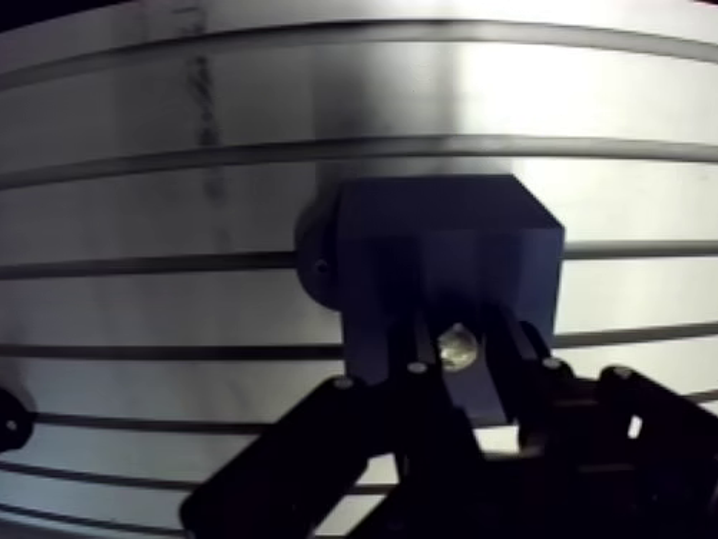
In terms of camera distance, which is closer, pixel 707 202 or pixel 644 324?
pixel 707 202

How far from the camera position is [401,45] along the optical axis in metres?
0.21

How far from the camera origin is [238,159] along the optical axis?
0.24 metres

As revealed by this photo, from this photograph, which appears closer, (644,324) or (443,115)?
(443,115)

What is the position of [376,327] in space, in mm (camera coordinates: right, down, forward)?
(6, 19, 185)

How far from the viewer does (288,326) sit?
26.5 centimetres

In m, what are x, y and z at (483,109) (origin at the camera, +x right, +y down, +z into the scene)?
(0.053, -0.068, 0.222)

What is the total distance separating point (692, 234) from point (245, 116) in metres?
0.22

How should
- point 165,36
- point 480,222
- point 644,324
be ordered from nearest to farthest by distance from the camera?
point 480,222, point 165,36, point 644,324

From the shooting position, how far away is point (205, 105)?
0.22m

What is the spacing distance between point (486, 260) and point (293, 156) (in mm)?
105

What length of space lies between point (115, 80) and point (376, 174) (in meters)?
0.12

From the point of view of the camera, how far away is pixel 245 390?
28.2 centimetres

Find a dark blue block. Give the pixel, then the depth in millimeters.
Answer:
(440, 264), 175 millimeters

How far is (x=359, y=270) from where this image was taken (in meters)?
0.18

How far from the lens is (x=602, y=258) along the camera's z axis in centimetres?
25.0

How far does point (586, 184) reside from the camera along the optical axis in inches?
9.22
